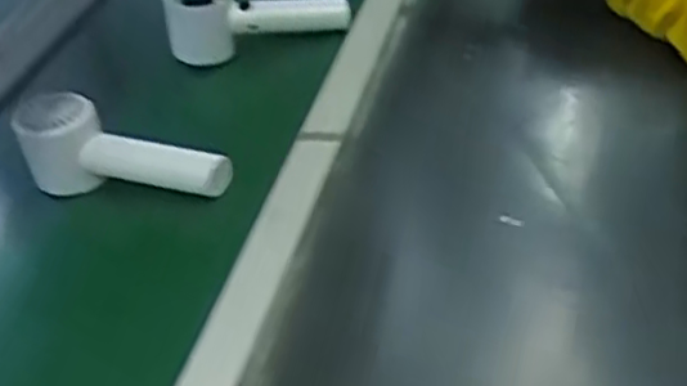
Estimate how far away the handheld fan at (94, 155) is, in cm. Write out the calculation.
Opposite edges: (23, 156), (230, 159)
True size ≈ 14.8 cm
Size in the image = √((230 - 23)² + (159 - 156)²) = 207 px
Focal length ≈ 830 px
Distance = focal length · true size / size in the image = 830 · 14.8 / 207 = 59.3 cm
